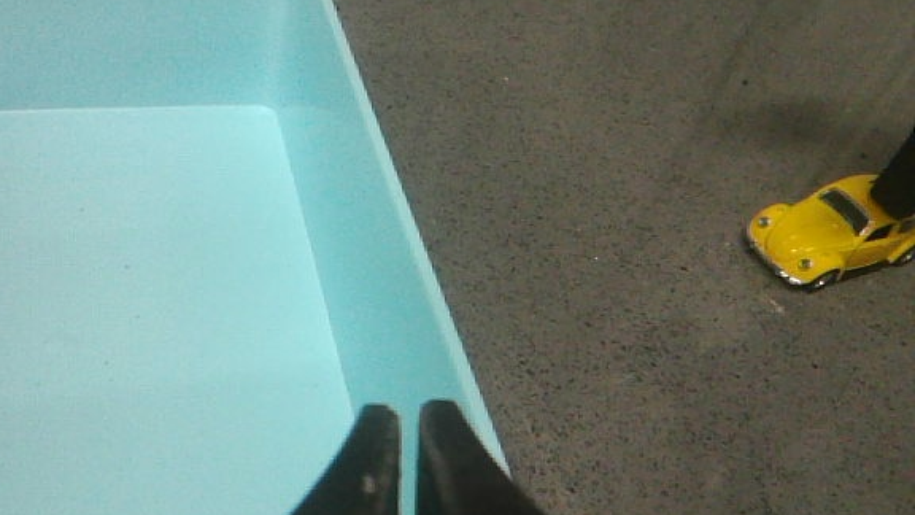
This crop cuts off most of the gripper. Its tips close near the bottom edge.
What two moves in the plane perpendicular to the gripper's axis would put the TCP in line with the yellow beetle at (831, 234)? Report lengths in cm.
right: 21.4cm; down: 4.7cm

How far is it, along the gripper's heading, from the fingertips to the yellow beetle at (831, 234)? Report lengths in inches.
10.8in

